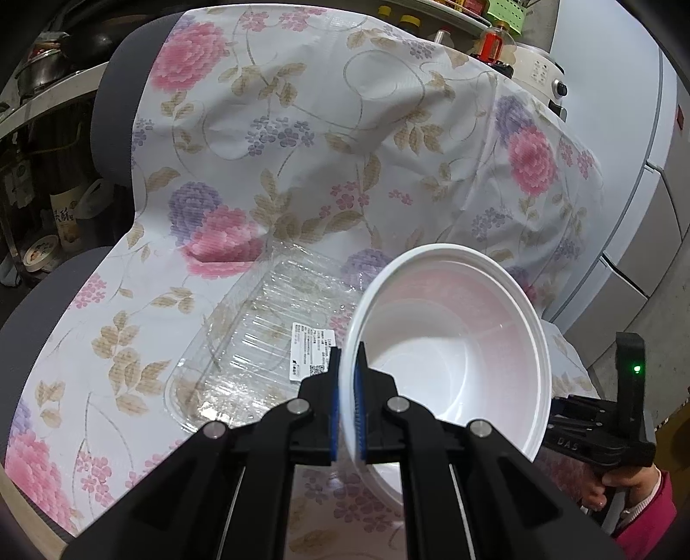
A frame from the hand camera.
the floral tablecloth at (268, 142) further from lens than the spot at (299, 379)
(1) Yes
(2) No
(1) Yes
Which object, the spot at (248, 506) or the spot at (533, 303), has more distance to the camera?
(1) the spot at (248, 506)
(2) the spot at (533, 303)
(2) the spot at (533, 303)
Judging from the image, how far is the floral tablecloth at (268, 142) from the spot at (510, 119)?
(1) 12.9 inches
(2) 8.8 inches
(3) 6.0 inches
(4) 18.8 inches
(1) 12.9 inches
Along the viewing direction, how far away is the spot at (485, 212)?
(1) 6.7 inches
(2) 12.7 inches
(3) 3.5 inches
(2) 12.7 inches
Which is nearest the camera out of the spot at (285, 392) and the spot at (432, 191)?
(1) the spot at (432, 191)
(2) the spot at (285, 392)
(2) the spot at (285, 392)
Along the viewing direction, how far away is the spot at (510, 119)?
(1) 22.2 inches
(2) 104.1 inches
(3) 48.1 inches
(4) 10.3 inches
(4) 10.3 inches
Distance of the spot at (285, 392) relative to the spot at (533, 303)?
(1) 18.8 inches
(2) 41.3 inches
(1) 18.8 inches
